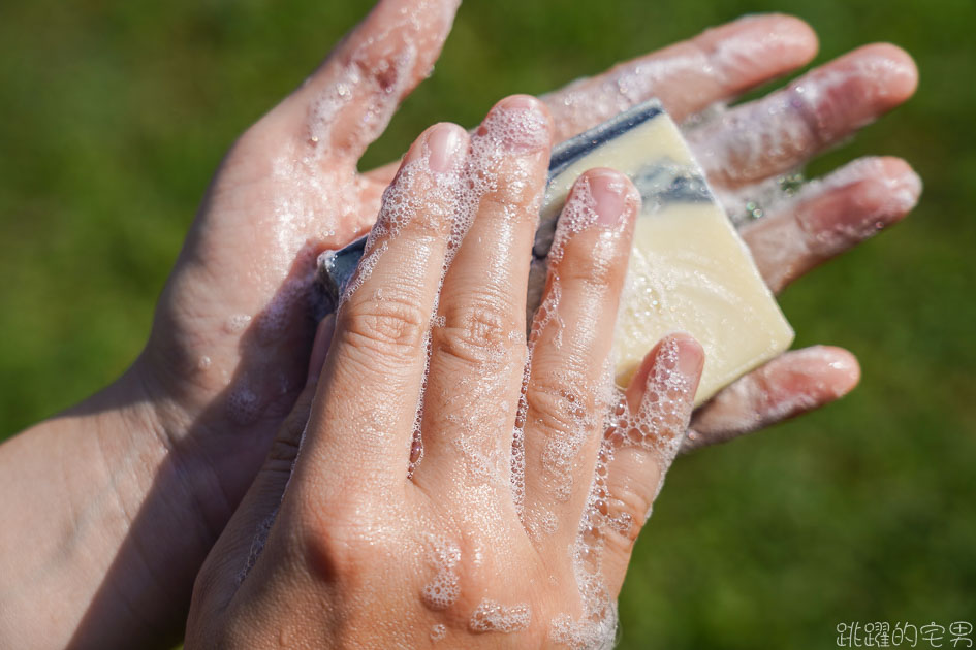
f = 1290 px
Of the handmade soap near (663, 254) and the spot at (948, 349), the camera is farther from the spot at (948, 349).
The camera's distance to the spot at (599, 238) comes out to 22.7 centimeters.
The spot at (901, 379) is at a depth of 35.0 centimeters.
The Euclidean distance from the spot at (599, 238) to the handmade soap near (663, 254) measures 1.9 centimeters.
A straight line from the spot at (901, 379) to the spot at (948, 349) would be 1.6 centimeters long.
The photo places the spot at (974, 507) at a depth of 32.7 centimeters.
